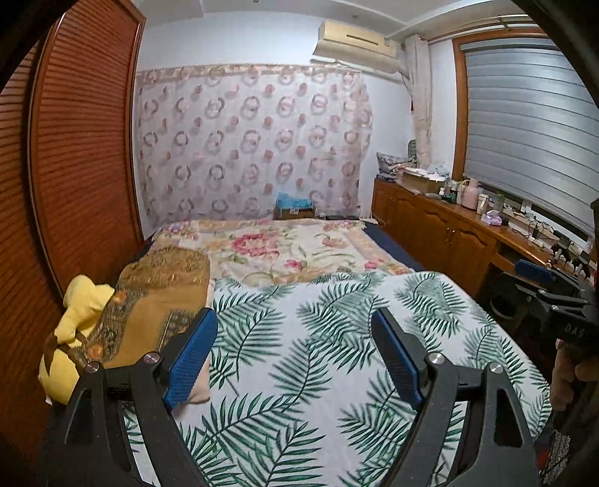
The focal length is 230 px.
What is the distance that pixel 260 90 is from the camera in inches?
63.50

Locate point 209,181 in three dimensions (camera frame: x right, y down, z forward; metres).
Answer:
(-0.733, -0.612, 1.857)

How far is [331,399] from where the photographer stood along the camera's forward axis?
0.23 meters

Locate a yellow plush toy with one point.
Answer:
(79, 311)

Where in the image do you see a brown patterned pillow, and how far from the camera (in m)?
[157,300], 0.291 m

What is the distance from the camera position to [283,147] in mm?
1880

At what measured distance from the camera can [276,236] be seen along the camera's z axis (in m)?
1.24

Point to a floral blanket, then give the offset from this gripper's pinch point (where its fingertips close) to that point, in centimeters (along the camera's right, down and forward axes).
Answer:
(300,244), offset (3.4, -7.7, 105.0)

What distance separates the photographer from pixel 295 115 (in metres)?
1.77

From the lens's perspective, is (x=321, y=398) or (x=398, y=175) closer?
(x=321, y=398)

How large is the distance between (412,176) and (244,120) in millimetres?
1485

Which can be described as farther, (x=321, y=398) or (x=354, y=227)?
(x=354, y=227)

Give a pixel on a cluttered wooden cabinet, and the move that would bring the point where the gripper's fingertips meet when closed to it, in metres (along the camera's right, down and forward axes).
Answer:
(449, 225), offset (1.072, -0.220, 1.188)

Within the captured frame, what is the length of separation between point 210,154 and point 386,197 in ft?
5.38

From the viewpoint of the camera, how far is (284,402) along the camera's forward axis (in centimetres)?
22.2

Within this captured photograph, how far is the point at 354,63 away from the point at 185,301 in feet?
7.73

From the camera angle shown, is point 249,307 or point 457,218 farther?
point 457,218

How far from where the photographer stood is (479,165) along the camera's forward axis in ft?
4.36

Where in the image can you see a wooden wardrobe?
(75,150)

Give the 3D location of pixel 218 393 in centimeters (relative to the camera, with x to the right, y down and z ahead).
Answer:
(-8.7, 16.4, 22.2)

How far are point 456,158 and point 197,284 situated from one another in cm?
211.6

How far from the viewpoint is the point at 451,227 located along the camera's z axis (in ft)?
4.26
